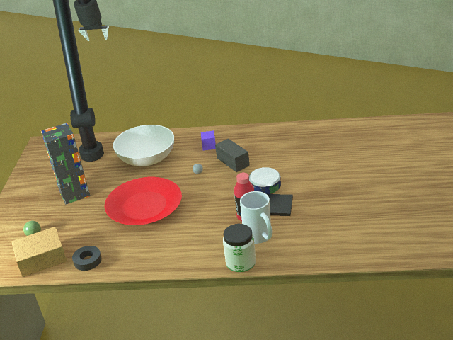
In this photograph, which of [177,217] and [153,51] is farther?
[153,51]

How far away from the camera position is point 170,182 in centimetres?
171.9

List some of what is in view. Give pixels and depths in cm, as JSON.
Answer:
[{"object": "can", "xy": [265, 180], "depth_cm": 166.4}, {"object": "tile", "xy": [280, 204], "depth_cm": 161.7}]

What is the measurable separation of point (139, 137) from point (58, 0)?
46.1 cm

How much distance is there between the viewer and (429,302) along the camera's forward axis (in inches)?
97.36

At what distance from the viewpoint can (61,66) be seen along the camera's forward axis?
15.042 ft

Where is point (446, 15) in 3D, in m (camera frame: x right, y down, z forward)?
(1.327, -0.926, 3.801)

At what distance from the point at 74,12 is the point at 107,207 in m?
3.99

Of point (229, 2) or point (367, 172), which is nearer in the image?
point (367, 172)

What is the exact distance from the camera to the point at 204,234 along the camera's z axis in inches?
61.48

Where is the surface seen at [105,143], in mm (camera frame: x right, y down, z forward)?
(-374, -82, 1955)

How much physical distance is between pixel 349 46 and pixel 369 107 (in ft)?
2.22

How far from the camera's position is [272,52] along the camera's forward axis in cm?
445.2

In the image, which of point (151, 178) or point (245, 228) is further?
point (151, 178)

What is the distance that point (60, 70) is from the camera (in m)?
4.54

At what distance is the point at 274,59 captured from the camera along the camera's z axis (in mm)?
4357

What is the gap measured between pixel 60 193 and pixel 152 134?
0.34m

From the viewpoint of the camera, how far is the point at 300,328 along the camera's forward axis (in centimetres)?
242.9
